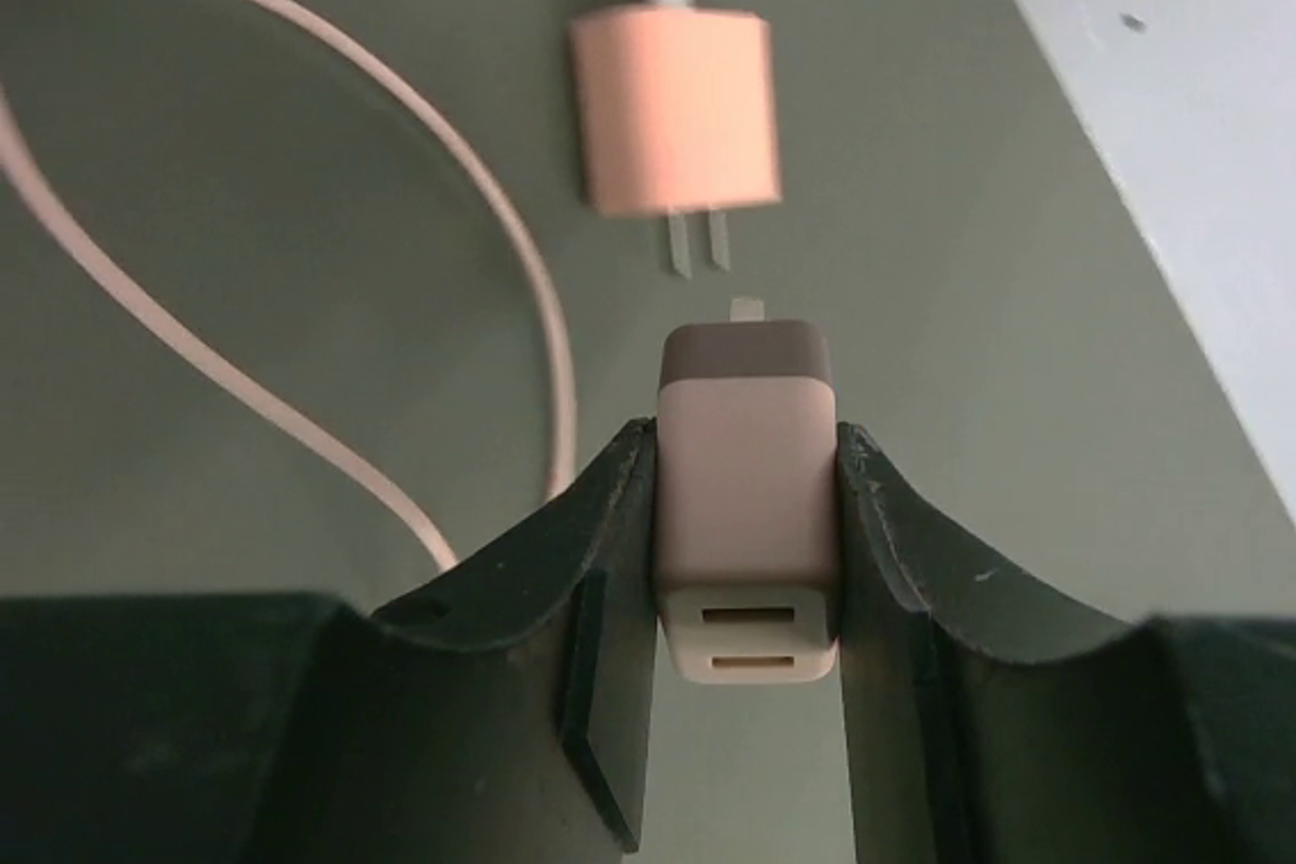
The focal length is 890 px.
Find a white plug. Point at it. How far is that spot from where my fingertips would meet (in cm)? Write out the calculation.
Where the fingertips would meet: pixel (747, 444), depth ≈ 14.9 cm
White plug: pixel (747, 566), depth ≈ 11.6 cm
Forward = object depth - fingertip depth = 11.6 - 14.9 = -3.3 cm
Right of the fingertips ≈ 0.0 cm
Down from the fingertips ≈ 1.2 cm
Total distance = sqrt(forward^2 + right^2 + down^2) = sqrt((-3.3)^2 + 0.0^2 + 1.2^2) = 3.5 cm
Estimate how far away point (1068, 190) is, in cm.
37.0
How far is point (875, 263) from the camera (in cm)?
28.0
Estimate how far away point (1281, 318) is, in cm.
45.3
